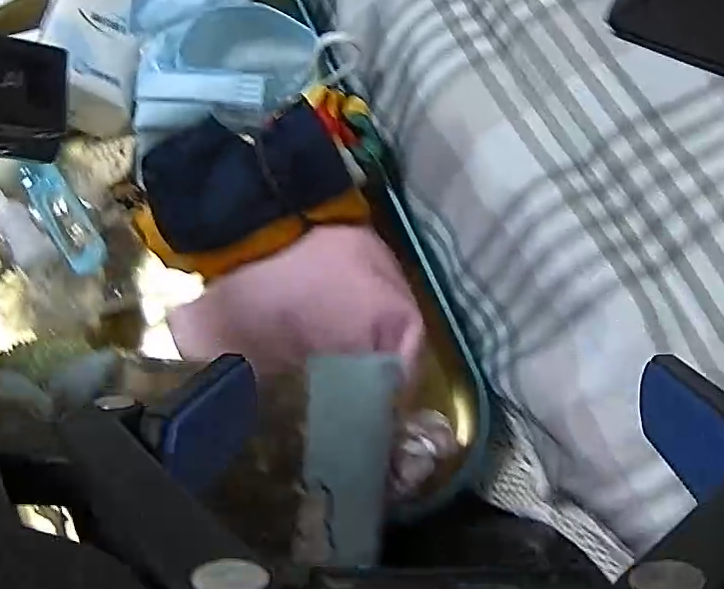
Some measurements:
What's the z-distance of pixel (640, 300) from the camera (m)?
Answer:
Roughly 0.209 metres from the viewpoint.
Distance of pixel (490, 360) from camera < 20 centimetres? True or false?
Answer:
false
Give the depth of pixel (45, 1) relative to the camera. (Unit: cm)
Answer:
33.9 centimetres from the camera.
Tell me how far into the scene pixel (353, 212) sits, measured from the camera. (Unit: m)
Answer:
Roughly 0.268 metres.
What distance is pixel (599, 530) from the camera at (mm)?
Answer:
I'd estimate 230 millimetres.
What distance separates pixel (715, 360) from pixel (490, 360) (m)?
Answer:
It's about 0.081 metres.
